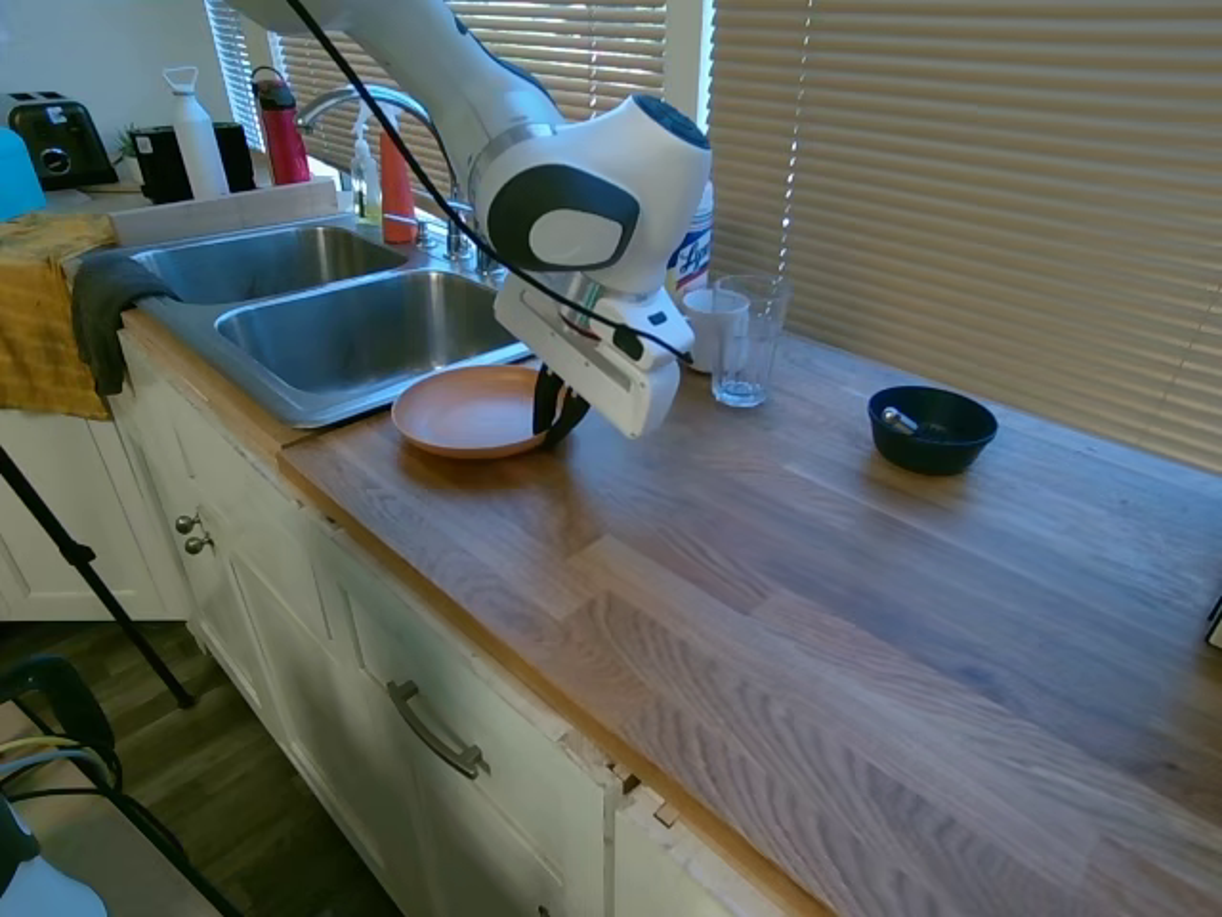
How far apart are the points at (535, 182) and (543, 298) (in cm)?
18.3
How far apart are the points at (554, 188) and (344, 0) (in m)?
0.16
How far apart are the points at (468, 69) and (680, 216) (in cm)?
18.4
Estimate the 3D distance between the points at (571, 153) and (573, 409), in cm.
25.9
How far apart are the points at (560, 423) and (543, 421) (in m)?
0.02
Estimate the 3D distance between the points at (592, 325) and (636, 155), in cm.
14.3
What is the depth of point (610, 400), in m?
0.67
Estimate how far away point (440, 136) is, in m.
0.57
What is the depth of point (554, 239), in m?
0.52
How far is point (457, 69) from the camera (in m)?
0.53
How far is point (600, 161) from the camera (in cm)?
51.3
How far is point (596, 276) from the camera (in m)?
0.59
